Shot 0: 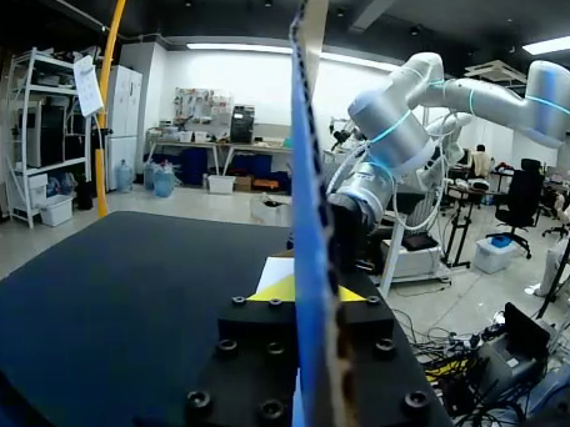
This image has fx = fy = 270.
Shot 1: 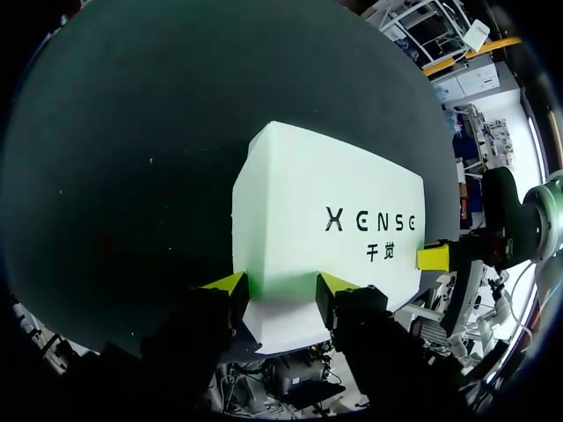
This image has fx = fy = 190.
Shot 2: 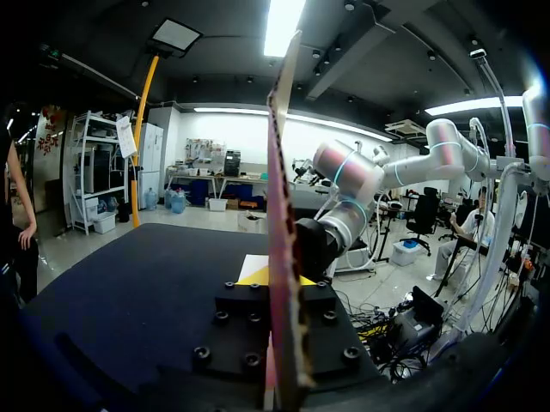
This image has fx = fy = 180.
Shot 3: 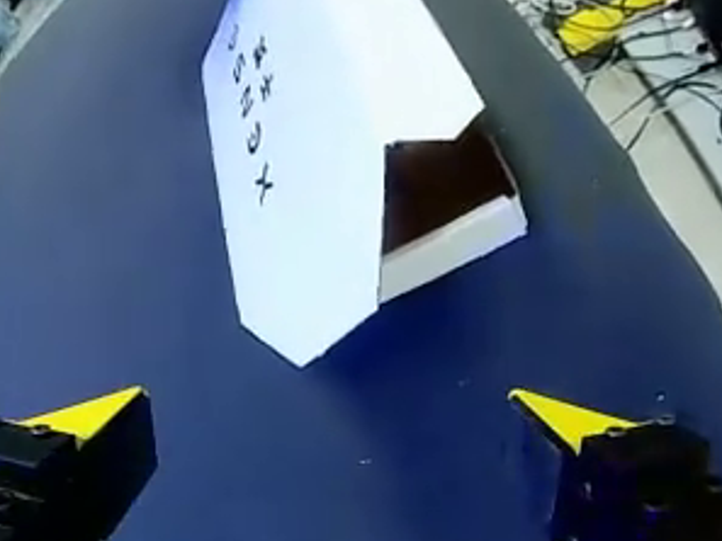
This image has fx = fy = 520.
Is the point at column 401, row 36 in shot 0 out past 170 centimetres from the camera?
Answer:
yes
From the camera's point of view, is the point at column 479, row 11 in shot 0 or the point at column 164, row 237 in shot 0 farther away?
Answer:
the point at column 479, row 11 in shot 0
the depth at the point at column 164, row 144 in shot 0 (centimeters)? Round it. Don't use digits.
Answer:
four hundred seventeen centimetres
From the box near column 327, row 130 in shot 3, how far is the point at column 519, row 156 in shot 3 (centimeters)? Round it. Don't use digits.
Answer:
eleven centimetres
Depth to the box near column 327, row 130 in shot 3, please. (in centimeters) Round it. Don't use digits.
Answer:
eighteen centimetres
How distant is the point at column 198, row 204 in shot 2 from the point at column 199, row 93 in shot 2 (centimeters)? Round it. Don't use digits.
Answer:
two hundred ninety-eight centimetres
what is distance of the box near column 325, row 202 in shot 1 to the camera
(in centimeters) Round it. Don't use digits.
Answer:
eleven centimetres
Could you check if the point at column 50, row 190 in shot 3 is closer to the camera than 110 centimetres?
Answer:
yes
